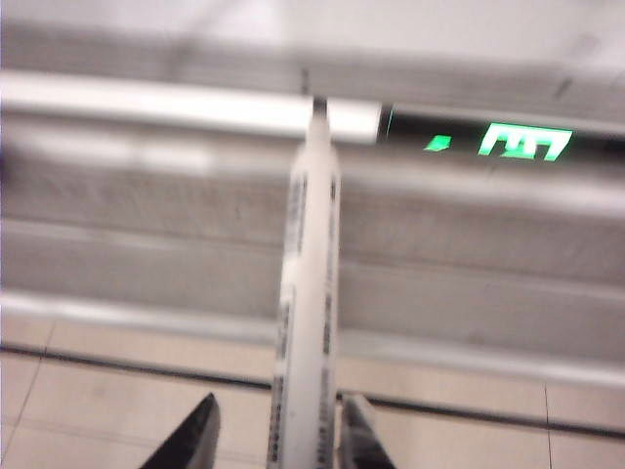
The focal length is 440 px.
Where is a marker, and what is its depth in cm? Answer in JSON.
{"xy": [308, 294], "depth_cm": 10.8}
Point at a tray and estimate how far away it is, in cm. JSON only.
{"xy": [146, 97], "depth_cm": 14.3}
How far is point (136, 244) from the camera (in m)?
0.140
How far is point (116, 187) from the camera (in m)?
0.150
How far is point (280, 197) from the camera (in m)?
0.147
